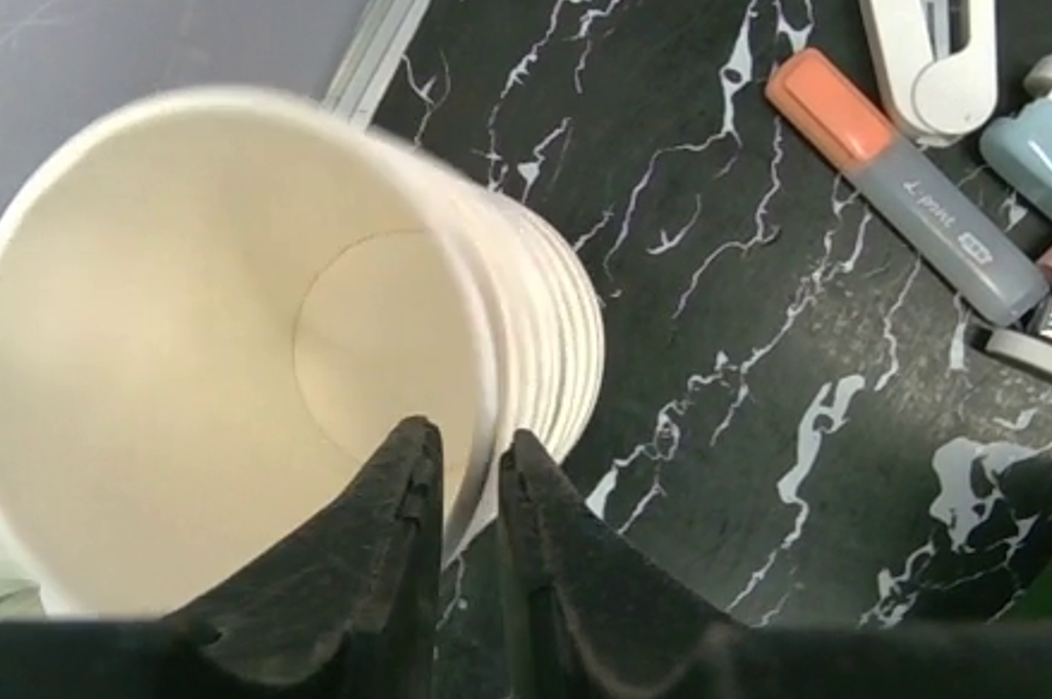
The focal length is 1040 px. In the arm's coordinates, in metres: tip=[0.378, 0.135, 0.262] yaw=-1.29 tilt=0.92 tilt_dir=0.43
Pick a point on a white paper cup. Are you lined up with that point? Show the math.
White paper cup: at (257, 286)
Spot straight below the gripper: (602, 385)
Offset right in the picture ≈ -0.049 m
Offset up in the picture ≈ 0.026 m
Picture right, in the arm's axes = (cos(yaw), sin(yaw)) = (cos(-1.29), sin(-1.29)) = (0.277, -0.961)
Picture up, in the arm's axes = (-sin(yaw), cos(yaw)) = (0.961, 0.277)
Move = offset right × picture right + offset up × picture up = -0.049 × (0.277, -0.961) + 0.026 × (0.961, 0.277) = (0.011, 0.054) m
New position = tip + move = (0.378, 0.135) + (0.011, 0.054) = (0.389, 0.189) m
Distance to move = √(0.011² + 0.054²) = 0.055 m
Lined up (within 0.02 m)? 0.055 ≥ 0.02, so no
